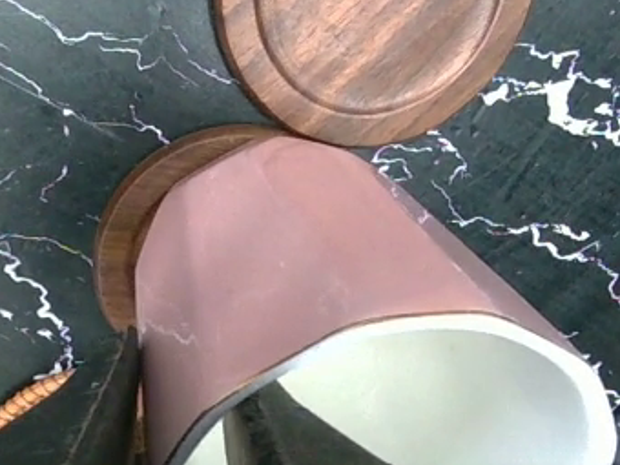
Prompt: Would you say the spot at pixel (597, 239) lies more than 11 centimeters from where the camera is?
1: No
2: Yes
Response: 2

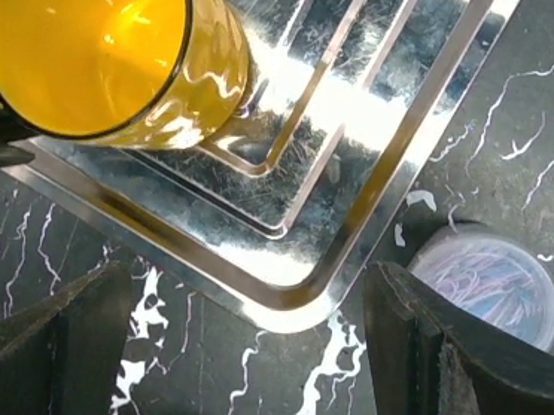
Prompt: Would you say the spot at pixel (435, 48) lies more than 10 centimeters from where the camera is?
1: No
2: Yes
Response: 2

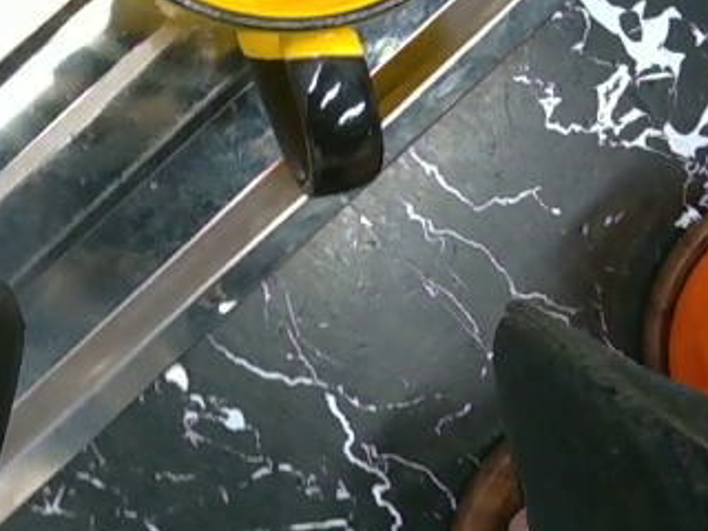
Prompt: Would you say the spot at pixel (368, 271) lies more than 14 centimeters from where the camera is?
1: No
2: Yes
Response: 2

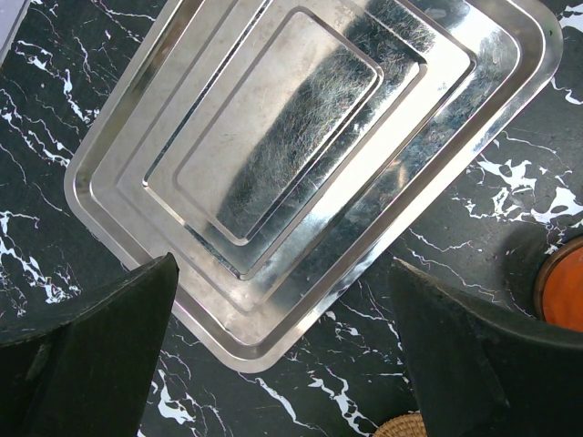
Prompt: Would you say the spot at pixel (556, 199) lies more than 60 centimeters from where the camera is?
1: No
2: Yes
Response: 1

